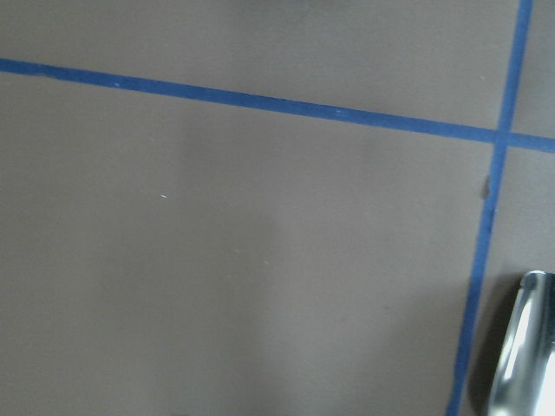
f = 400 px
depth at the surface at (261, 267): 0.299 m
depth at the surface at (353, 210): 0.297 m
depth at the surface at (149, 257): 0.298 m
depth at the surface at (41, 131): 0.295 m
